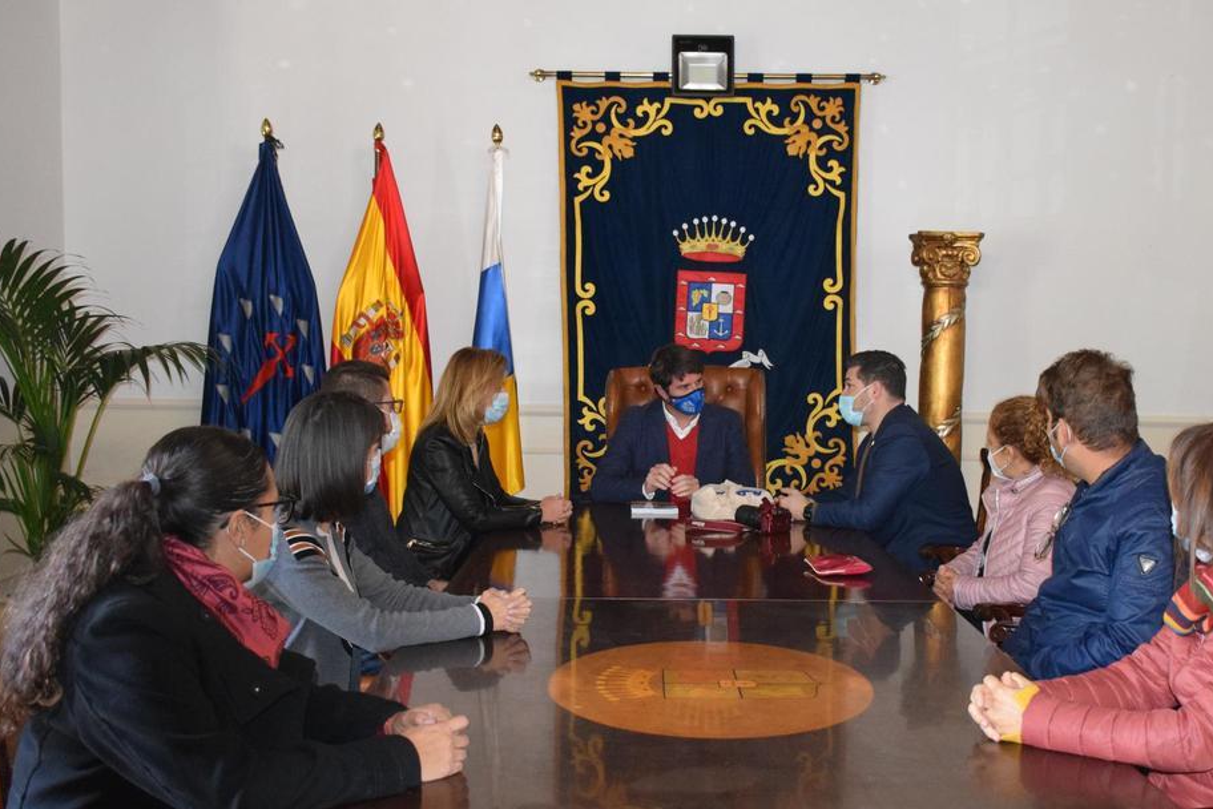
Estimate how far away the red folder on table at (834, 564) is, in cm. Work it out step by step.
Opposite edges: (806, 566), (871, 566)
Real span: about 16.5 cm
Span in the image = 871 - 806 = 65 px
Focal length: about 1250 px
Depth = focal length * real span / span in the image = 1250 * 16.5 / 65 = 317.3 cm
